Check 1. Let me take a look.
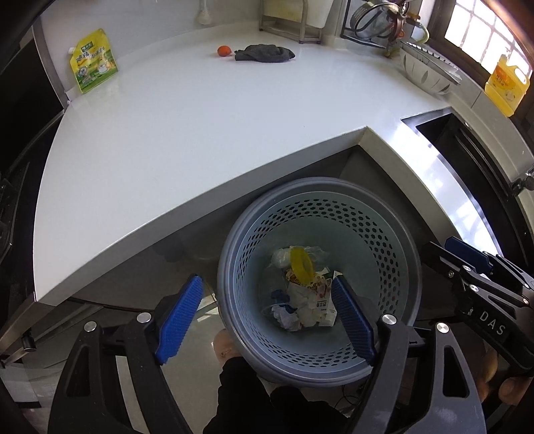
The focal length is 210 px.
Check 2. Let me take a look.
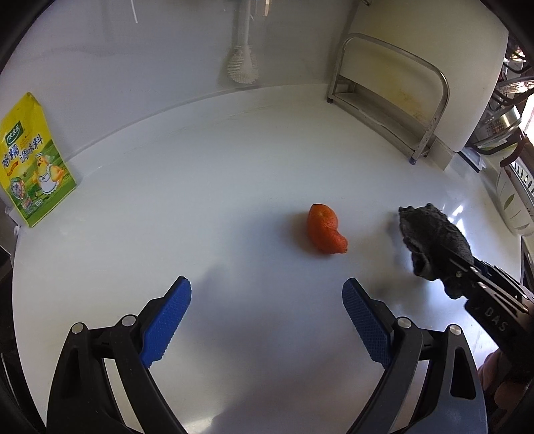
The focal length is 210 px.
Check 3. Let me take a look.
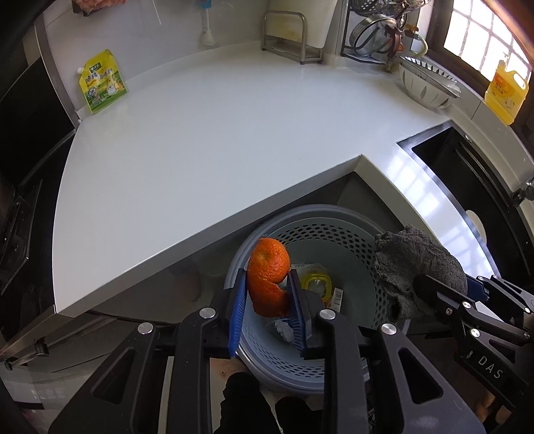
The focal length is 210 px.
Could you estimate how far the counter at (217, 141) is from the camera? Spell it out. Twenty-seven centimetres.
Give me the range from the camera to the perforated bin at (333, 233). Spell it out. Thirty-three centimetres.
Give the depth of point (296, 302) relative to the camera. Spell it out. Nine centimetres.
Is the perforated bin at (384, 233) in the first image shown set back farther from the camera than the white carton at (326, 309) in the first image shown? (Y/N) N.
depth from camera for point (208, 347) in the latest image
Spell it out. Six centimetres.
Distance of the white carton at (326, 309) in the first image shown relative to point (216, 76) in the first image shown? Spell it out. Forty-nine centimetres.
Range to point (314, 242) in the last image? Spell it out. Thirty-seven centimetres.
